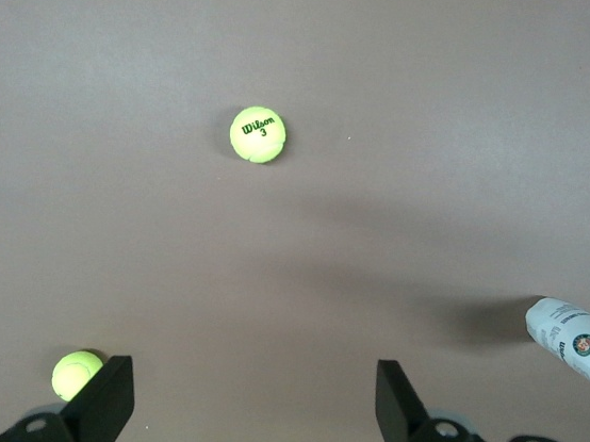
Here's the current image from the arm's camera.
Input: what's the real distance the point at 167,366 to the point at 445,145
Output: Somewhere around 510 mm.
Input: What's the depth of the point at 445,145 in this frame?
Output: Looks like 570 mm.
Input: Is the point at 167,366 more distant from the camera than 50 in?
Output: no
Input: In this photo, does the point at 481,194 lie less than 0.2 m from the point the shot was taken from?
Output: no
